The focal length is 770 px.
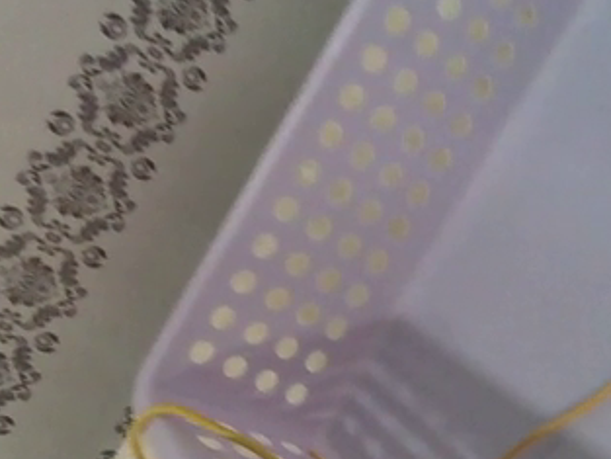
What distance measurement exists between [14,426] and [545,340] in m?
0.332

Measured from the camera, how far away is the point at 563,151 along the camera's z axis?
0.282 meters

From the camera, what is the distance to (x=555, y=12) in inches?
11.95

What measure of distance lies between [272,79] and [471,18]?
0.659 feet

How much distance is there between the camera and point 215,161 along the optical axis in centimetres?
46.8

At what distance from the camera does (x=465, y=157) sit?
0.303m

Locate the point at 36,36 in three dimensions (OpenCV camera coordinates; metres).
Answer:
(-0.141, -0.101, 0.393)

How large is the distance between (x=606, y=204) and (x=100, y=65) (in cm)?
27.2

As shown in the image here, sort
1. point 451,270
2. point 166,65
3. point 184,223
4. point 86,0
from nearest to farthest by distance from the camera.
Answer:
1. point 451,270
2. point 86,0
3. point 166,65
4. point 184,223

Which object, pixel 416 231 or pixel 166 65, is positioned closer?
pixel 416 231

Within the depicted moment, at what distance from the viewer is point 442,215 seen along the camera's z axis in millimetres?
305

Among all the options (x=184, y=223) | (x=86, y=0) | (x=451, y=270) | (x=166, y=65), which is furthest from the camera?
(x=184, y=223)

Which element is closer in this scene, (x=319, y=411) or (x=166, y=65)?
(x=319, y=411)

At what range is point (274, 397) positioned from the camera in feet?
0.952

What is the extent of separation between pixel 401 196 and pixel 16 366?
0.882 feet

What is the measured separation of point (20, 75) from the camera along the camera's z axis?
39.5cm

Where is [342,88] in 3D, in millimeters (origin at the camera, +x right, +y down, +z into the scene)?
(12, -48, 270)

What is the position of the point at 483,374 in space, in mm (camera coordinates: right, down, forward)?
(59, 49, 264)

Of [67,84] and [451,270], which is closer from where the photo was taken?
[451,270]

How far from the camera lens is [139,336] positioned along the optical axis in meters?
0.475

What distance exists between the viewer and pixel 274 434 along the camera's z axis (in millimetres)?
286

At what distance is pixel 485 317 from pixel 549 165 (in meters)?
0.058
